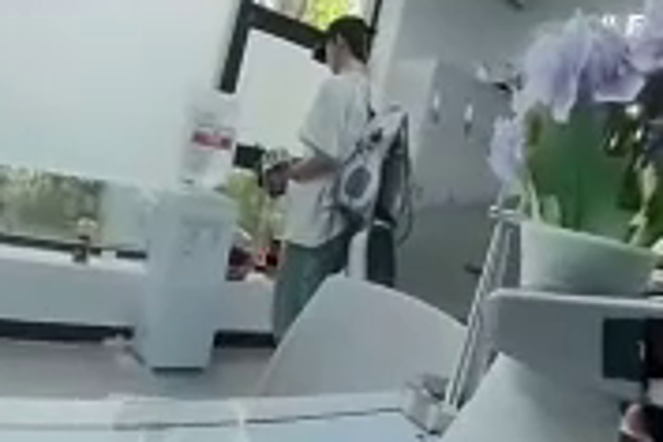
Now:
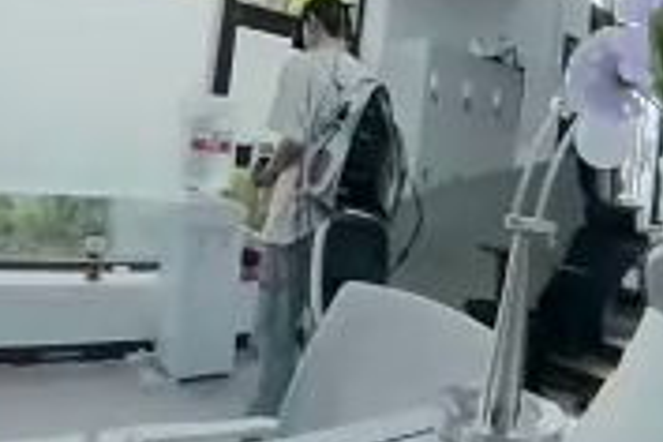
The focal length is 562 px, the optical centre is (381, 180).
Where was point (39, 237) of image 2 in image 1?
[30, 215]
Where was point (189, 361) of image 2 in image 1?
[165, 352]
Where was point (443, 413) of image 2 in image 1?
[413, 396]
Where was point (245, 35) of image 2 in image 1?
[257, 38]
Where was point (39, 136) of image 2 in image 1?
[43, 114]
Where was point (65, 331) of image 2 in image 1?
[46, 308]
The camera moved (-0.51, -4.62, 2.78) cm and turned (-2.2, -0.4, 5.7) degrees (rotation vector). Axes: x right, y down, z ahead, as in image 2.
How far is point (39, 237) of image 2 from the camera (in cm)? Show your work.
In image 1: (30, 215)
Lens distortion: too large to triangulate
Depth ≈ 259.1 cm
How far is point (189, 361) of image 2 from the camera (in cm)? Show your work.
In image 1: (165, 352)
Lens distortion: too large to triangulate
Depth ≈ 245.1 cm
